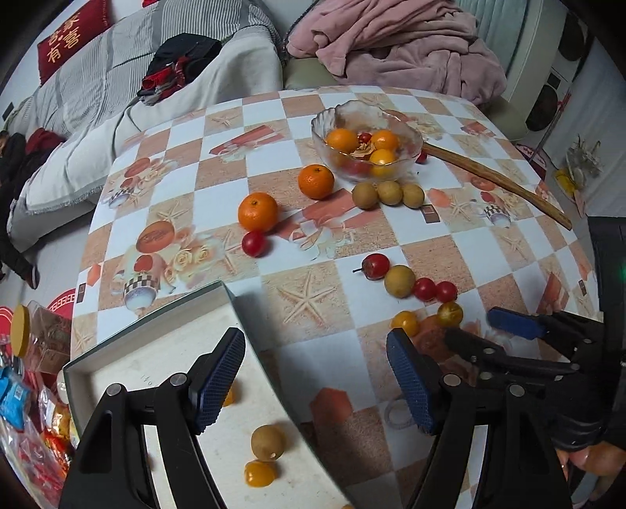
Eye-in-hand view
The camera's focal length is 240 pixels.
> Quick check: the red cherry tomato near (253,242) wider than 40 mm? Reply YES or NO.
NO
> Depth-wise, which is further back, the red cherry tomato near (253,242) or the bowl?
bowl
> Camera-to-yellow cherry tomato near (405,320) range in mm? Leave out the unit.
170
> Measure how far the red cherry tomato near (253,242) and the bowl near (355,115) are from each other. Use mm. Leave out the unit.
224
